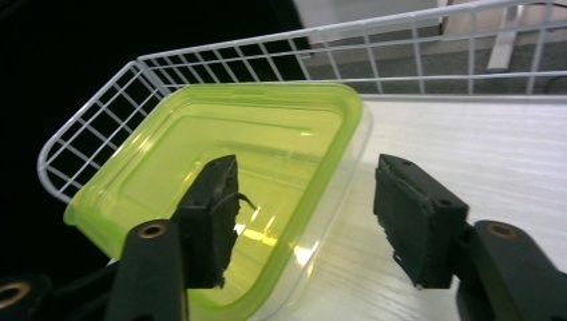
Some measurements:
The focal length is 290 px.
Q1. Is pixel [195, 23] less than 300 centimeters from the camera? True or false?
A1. true

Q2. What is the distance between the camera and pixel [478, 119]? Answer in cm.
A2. 14.7

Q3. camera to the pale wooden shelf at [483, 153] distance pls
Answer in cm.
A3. 13.6

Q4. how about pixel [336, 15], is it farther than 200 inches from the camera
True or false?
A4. false

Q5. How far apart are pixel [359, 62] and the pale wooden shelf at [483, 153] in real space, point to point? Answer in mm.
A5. 1652

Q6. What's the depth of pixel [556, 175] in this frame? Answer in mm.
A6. 117

